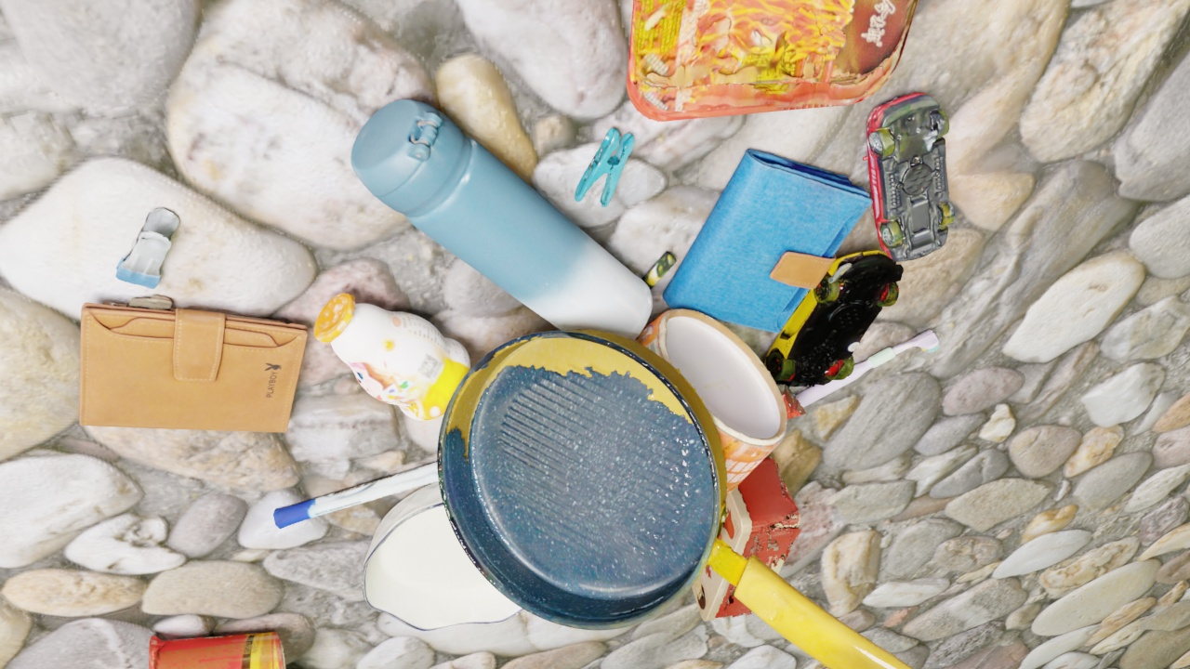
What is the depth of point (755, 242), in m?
0.600
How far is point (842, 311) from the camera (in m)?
0.666
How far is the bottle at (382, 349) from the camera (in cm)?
57.6
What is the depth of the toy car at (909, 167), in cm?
60.1
